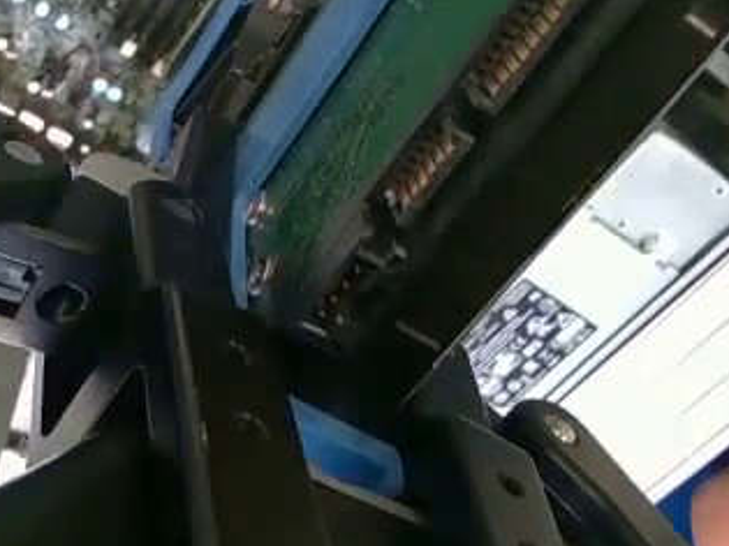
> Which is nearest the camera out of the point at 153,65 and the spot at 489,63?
The spot at 489,63.
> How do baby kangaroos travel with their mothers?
Baby kangaroos ride in a pouch on their mother's belly.
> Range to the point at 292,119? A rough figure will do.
Approx. 0.13m.
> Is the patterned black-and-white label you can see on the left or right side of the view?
The label is on the right side of the view.
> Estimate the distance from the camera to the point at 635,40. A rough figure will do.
Approx. 0.10m.
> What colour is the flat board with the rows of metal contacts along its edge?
Green
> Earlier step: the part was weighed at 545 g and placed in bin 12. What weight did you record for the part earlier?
545 g
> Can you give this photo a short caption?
A close-up of electronic hardware seen past black mechanical parts.
